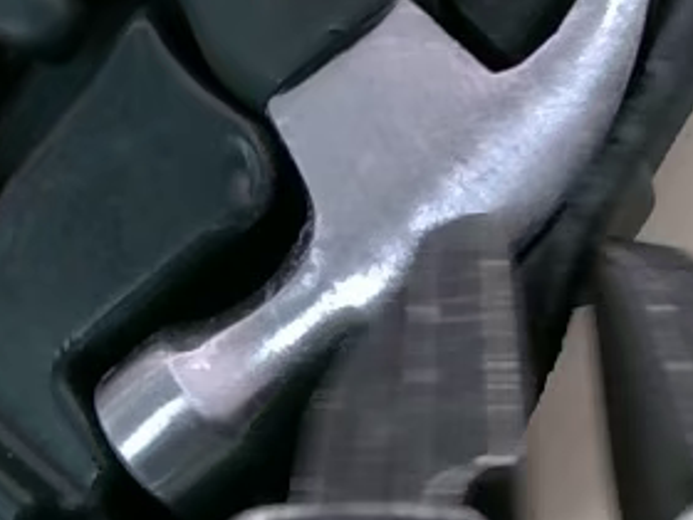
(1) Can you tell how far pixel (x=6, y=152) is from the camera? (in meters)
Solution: Depth: 0.136 meters.
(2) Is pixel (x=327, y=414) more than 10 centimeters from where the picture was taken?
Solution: Nope
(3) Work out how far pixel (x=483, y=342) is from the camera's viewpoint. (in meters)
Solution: I'd estimate 0.080 meters.
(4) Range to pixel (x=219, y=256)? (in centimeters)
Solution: Pixel (x=219, y=256) sits about 11.3 centimeters away.
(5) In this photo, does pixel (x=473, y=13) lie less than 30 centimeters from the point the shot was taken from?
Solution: Yep
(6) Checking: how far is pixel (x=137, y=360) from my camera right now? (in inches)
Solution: Its depth is about 4.3 inches.
